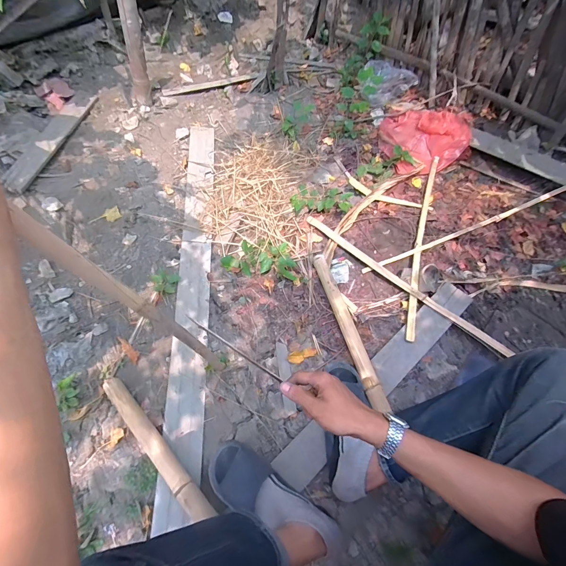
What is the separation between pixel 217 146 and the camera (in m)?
1.352

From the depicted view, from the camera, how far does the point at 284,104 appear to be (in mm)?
1439

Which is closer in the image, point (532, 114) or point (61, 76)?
point (532, 114)

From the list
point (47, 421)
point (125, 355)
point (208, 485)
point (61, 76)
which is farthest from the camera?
point (61, 76)

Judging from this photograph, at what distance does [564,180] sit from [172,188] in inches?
56.90

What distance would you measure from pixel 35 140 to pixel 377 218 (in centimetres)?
136.5

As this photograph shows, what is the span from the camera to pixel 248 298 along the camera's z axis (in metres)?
1.038

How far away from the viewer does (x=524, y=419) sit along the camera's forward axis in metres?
0.473

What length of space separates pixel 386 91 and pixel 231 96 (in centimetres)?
74.5

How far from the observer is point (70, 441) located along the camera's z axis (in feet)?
2.624

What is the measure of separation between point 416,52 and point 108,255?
1610 millimetres

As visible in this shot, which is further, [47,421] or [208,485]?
[208,485]

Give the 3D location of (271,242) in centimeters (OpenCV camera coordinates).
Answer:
(-4.0, -14.9, 110.9)

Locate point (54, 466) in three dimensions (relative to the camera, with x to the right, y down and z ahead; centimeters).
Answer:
(-15.5, 12.4, 20.6)

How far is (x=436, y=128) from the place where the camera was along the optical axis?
127.9cm

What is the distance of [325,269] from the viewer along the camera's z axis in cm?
100.5

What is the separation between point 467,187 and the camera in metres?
1.220

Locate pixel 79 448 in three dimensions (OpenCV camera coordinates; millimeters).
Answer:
(-530, 430, 792)

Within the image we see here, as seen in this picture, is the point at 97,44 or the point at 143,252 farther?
the point at 97,44

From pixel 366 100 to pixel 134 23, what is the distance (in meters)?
1.004

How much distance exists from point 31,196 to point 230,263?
0.775 m

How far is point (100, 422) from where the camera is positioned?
835 millimetres

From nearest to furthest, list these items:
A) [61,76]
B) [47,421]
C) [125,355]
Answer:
[47,421], [125,355], [61,76]
